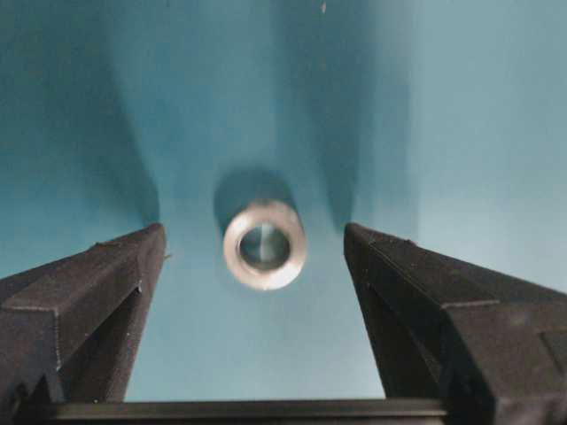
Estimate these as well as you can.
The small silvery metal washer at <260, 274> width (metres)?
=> About 0.020 metres.
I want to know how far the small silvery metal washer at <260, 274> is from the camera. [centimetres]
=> About 14.1 centimetres.
